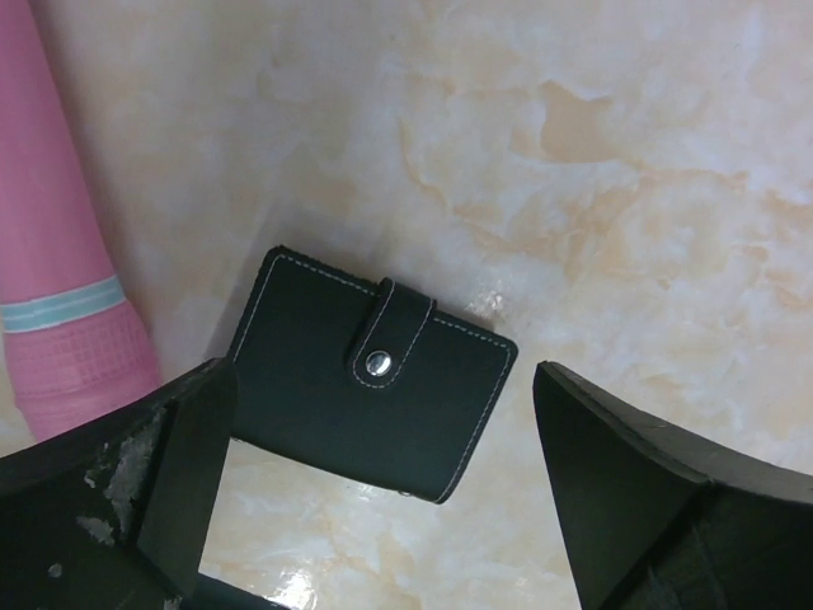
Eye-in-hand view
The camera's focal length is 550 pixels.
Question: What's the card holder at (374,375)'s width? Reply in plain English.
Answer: Just about 10 centimetres.

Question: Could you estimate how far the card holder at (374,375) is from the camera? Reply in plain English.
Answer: Close to 20 centimetres.

